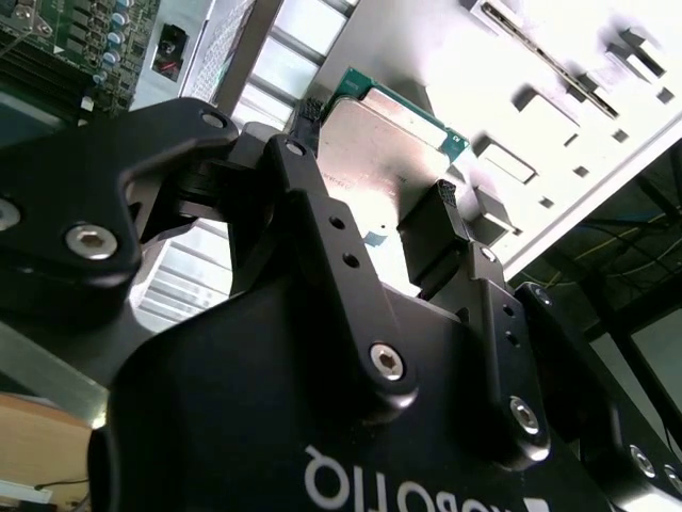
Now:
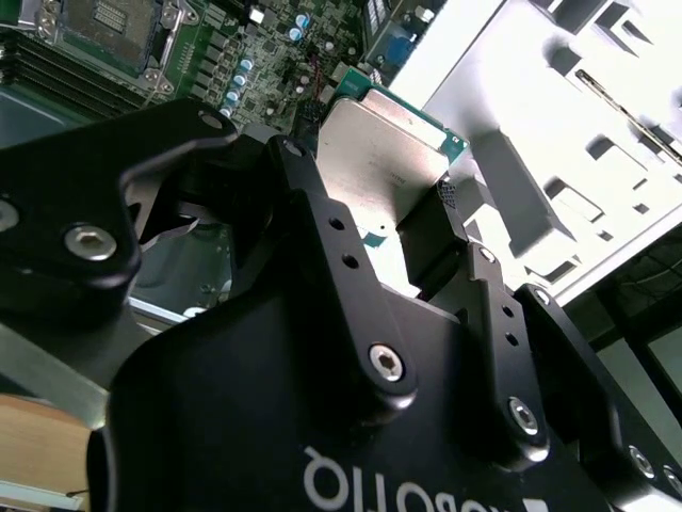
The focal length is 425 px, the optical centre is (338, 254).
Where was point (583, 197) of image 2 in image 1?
[512, 155]
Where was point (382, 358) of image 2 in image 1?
on the gripper
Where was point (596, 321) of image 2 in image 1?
[581, 314]
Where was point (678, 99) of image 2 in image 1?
[604, 43]
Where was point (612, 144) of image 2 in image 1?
[536, 94]
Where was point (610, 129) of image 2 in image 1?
[535, 78]
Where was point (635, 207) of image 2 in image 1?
[575, 170]
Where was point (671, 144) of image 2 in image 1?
[596, 91]
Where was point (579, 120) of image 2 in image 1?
[499, 66]
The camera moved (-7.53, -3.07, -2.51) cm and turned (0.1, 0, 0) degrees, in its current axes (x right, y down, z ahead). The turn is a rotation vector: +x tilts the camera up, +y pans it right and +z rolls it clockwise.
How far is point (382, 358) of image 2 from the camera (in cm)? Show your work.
Match in image 1: it moves with the camera, so can't triangulate
Depth by eye: about 7.0 cm
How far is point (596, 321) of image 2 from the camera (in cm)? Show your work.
Match in image 1: (581, 314)
Lens distortion: small
With the camera's turn undone = (581, 314) rotated by (-0.1, 0, 0) degrees = (581, 315)
Disparity in x = 581 - 596 = -15 px
Pixels from centre = 581 - 338 = 243 px
Depth = (focal length * move right - pixels from centre * move ahead) / disparity = (425 * (-7.53) - 243 * (-2.51)) / (-15) = (-3200.25 - (-609.93)) / (-15) = -2590.32 / (-15) = 172.7 cm
